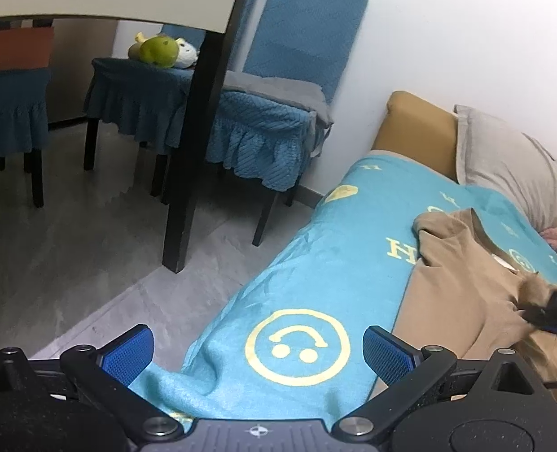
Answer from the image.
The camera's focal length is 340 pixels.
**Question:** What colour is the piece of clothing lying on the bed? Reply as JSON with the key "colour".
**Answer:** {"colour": "brown"}

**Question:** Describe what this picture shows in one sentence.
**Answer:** A gripper with blue-padded fingers is in front of a bed with a smiley-face cover, pillows and a brown garment on it, with a table and fabric-covered chairs to the left.

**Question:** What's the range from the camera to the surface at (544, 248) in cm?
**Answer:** roughly 68.5 centimeters

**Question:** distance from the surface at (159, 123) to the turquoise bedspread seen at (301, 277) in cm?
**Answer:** roughly 80.3 centimeters

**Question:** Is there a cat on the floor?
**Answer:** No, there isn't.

